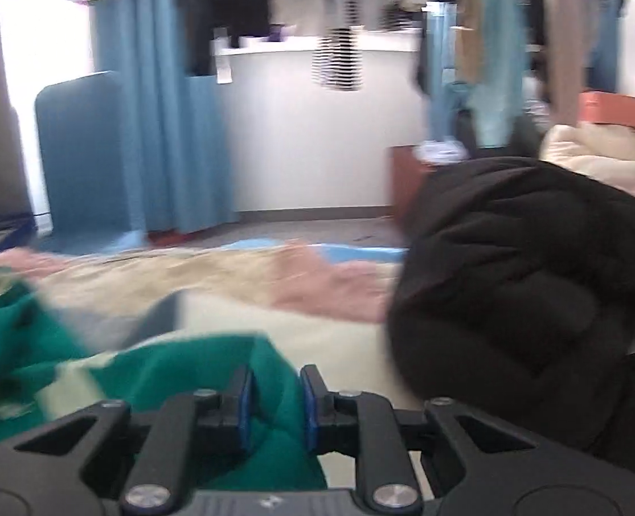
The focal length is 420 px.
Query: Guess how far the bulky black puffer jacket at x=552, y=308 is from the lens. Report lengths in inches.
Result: Around 11 in
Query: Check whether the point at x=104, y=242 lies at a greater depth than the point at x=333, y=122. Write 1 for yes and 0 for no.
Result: 0
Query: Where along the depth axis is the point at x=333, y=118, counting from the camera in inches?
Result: Around 88 in
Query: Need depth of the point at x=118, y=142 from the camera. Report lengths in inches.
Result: Around 47 in
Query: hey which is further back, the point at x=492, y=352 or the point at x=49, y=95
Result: The point at x=49, y=95
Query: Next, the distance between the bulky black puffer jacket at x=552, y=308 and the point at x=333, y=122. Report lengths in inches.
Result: Around 83 in
